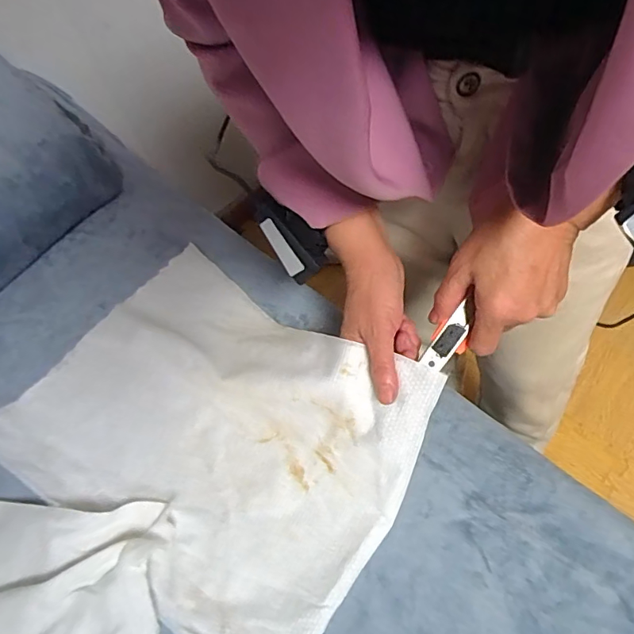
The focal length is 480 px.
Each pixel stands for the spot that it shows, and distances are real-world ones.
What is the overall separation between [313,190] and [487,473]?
0.291 m

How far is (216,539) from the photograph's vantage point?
41.9 cm

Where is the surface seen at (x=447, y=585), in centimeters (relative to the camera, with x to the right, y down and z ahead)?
(10.9, 22.4, 38.6)

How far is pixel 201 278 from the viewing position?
0.575 meters

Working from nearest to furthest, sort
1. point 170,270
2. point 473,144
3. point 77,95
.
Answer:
1. point 473,144
2. point 170,270
3. point 77,95

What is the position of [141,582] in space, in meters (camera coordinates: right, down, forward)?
(-0.143, 0.217, 0.392)

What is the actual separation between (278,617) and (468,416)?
0.243 meters

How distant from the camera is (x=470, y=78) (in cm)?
34.8

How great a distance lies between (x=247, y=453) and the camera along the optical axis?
18.15 inches

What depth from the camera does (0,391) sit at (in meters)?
0.517

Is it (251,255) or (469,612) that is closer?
(469,612)

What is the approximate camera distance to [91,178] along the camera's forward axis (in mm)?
609

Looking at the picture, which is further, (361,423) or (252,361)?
(252,361)

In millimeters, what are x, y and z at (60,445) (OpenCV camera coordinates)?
(-250, 127, 481)

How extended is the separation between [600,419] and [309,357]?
86.0 centimetres

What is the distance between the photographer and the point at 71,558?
415 millimetres

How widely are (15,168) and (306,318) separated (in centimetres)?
36.6

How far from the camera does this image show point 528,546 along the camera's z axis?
1.266 ft

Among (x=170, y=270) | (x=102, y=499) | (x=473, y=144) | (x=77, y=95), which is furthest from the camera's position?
(x=77, y=95)

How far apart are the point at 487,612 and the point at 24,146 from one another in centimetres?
65.9

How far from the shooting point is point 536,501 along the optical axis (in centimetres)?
40.9

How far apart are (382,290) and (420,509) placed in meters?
0.196

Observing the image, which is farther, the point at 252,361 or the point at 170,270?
the point at 170,270
